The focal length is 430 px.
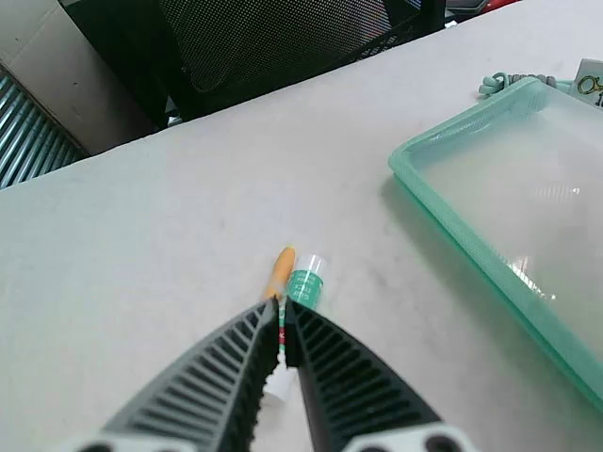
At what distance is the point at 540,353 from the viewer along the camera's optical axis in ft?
0.645

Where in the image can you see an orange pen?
(280, 268)

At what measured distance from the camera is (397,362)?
20.7 centimetres

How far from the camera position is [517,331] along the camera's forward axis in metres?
0.204

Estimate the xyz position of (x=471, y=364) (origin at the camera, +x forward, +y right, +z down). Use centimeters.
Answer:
(19.8, 8.3, 6.6)

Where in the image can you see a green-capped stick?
(306, 283)

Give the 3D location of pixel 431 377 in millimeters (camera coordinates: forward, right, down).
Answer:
(199, 65, 72)

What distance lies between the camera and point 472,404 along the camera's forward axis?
187 mm

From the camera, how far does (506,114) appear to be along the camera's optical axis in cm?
29.2

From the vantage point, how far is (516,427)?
17.8 centimetres

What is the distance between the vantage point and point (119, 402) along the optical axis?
23.0 cm

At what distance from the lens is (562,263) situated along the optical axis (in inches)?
8.62
